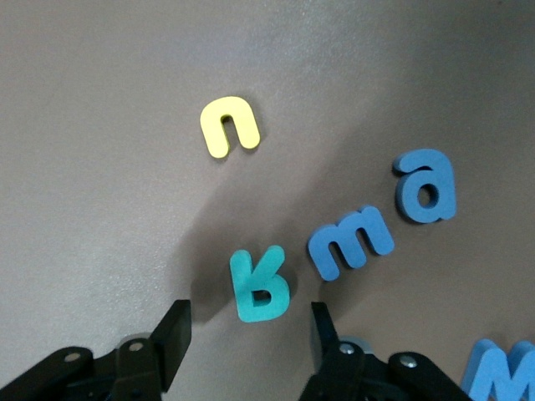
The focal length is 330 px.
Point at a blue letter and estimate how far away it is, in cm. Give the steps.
Position in the image: (369, 219)
Edge pixels: (339, 222), (361, 266)
Size in pixels = sqrt((361 - 339)**2 + (266 - 222)**2) = 49 px
True size ~ 2.3 cm
Distance = focal length * true size / size in pixels = 330 * 2.3 / 49 = 15.5 cm
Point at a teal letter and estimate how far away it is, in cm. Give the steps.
Position in the image: (249, 280)
Edge pixels: (233, 287), (285, 281)
Size in pixels = sqrt((285 - 233)**2 + (287 - 281)**2) = 52 px
True size ~ 2.4 cm
Distance = focal length * true size / size in pixels = 330 * 2.4 / 52 = 15.2 cm
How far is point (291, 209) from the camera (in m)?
0.153
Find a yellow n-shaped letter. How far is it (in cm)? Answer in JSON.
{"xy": [231, 106], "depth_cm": 14.0}
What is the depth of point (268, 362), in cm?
16.4
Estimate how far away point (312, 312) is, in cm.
14.9
